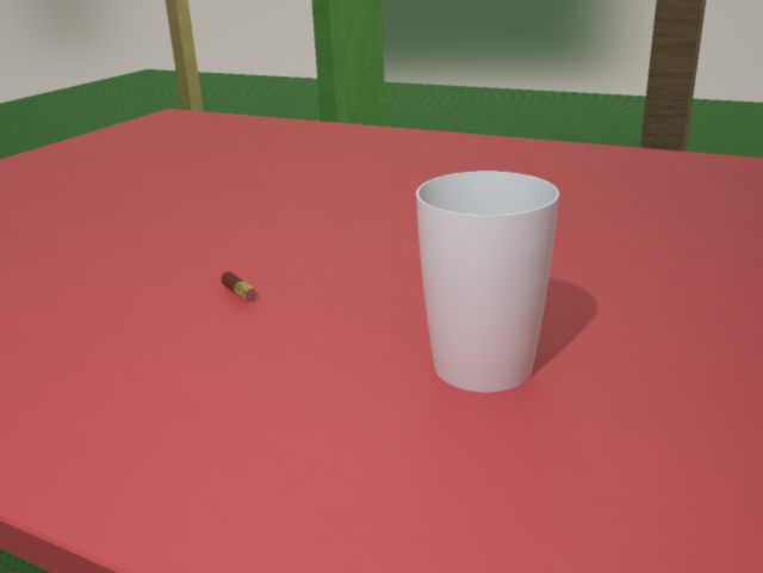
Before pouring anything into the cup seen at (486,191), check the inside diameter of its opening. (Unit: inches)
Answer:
4 in
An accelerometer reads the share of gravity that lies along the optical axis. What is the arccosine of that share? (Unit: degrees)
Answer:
65°
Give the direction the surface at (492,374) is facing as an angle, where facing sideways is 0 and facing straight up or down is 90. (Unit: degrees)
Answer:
7°
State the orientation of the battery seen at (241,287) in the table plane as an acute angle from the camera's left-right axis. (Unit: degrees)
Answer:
54°
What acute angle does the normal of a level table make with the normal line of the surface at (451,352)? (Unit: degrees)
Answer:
83°
